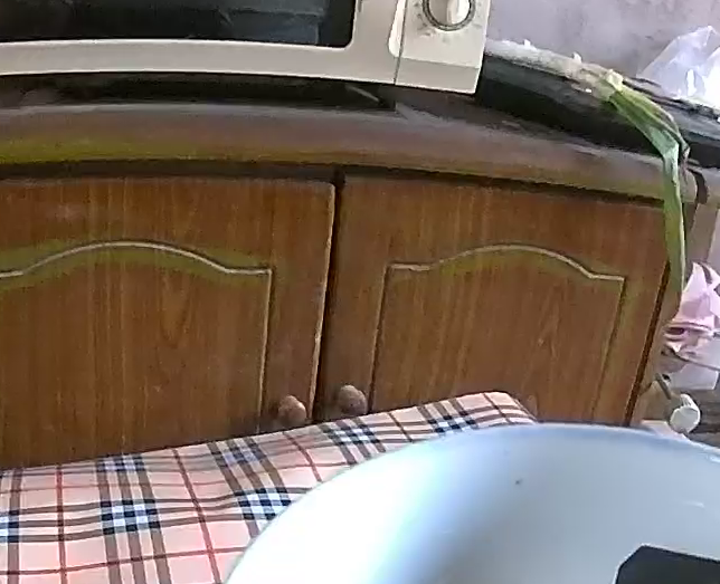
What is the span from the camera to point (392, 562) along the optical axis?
16.1 centimetres

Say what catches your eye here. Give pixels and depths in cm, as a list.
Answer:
- table stand wooden cabinets [123, 304]: 70.4 cm
- white bowl [483, 570]: 16.9 cm

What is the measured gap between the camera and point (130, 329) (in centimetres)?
71.4

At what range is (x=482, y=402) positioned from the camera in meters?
0.784

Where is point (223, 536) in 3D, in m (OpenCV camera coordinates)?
(-0.094, 0.166, 0.548)

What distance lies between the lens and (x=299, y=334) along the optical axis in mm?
763

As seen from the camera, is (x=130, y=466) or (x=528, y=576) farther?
(x=130, y=466)

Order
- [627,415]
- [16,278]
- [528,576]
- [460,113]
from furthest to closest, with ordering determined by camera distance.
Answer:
1. [627,415]
2. [460,113]
3. [16,278]
4. [528,576]

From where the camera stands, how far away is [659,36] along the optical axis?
1312 millimetres

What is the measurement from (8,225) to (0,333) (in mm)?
98

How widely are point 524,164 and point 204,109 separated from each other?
0.292m

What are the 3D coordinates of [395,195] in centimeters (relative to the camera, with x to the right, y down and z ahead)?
(3.1, -8.6, 74.4)

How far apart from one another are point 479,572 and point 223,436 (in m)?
0.628

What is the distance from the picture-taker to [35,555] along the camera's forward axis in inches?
19.91

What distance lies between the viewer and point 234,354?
750mm

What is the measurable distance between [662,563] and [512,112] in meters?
0.811

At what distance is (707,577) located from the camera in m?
0.133

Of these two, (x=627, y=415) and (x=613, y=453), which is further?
(x=627, y=415)
